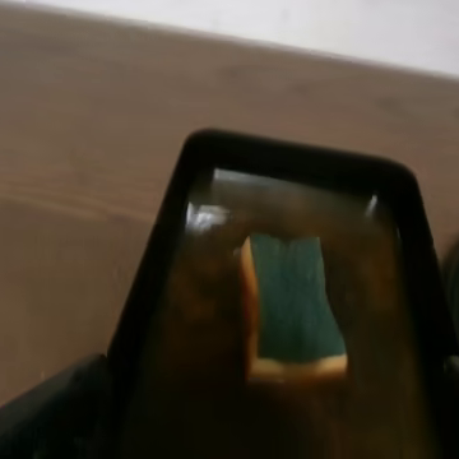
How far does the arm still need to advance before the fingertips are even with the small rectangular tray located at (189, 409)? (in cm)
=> 8.6 cm
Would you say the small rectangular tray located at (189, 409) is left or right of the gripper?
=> Left
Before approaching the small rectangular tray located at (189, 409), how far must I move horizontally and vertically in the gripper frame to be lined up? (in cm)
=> Left by 4.5 cm, down by 11.2 cm
